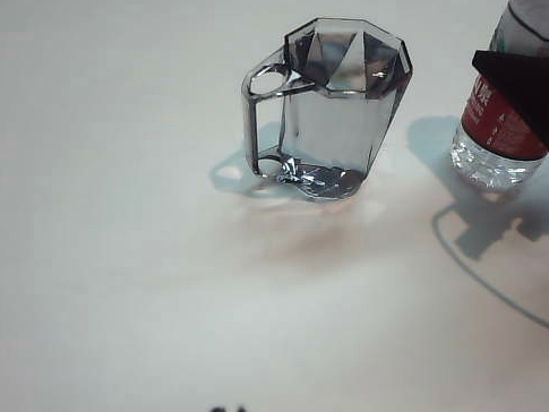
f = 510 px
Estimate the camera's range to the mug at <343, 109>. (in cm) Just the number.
31.0
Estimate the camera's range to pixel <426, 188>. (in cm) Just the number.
39.5
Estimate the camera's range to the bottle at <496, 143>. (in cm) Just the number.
36.5
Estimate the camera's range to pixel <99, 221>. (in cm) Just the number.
35.2
